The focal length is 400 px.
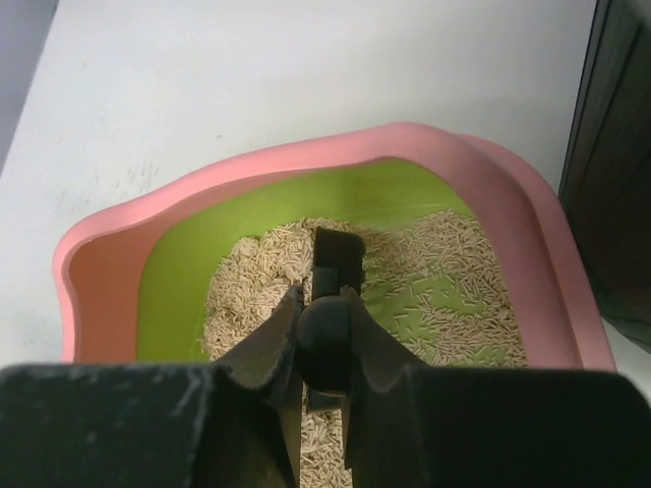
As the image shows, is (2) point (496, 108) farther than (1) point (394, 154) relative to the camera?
Yes

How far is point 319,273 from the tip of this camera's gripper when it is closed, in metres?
0.045

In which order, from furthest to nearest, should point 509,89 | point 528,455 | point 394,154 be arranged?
point 509,89 > point 394,154 > point 528,455

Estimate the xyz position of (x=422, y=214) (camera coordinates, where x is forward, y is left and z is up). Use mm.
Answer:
(275, -66, 23)

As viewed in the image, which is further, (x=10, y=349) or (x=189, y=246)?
(x=10, y=349)

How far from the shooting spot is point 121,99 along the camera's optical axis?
0.443 meters

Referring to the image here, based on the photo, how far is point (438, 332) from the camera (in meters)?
0.263

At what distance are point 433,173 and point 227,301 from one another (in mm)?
221

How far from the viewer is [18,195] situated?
0.497 metres

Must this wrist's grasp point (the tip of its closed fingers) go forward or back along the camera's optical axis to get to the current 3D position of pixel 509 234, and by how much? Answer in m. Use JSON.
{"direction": "back", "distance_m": 0.021}

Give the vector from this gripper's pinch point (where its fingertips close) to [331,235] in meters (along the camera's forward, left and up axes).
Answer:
(0.060, -0.004, 0.024)

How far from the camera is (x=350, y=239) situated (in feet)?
0.691

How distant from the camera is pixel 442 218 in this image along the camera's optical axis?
0.268 metres

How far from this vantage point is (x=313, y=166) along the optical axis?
0.542ft

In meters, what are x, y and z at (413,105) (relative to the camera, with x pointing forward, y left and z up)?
(0.302, -0.066, 0.108)

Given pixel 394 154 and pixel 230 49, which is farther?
pixel 230 49

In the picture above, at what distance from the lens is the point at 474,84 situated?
0.286 metres

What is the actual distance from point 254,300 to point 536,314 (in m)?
0.212

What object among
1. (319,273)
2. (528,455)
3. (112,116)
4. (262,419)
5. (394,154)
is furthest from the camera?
(112,116)

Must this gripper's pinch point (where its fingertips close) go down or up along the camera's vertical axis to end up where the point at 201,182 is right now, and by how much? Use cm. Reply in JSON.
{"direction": "up", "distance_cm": 4.8}

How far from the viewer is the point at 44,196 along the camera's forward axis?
0.473 meters

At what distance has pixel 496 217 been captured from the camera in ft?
0.423

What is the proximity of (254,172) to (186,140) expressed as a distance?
252mm

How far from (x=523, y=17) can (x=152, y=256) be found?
0.314 meters

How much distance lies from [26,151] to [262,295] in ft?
1.420

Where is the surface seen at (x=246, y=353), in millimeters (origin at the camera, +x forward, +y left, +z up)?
(84, 17, -23)

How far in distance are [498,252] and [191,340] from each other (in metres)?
0.251
